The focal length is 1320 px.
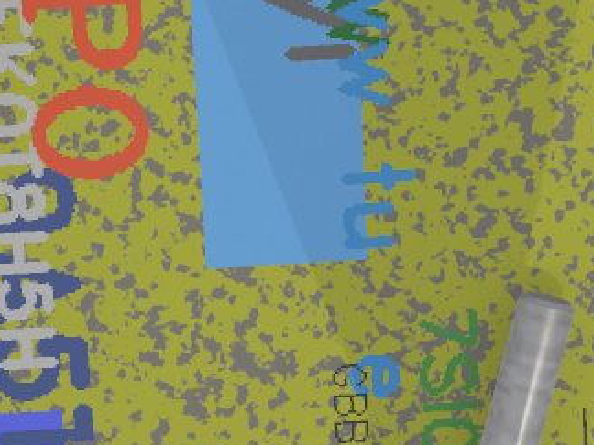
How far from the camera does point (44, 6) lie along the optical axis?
13.9 cm

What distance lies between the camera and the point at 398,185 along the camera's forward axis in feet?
0.476

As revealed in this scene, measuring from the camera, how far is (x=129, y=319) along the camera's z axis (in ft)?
0.477

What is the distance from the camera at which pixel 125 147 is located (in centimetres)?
14.2

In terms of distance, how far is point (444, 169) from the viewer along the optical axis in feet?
0.476

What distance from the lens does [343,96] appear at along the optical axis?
143 millimetres

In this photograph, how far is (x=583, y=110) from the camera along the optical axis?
0.477 feet
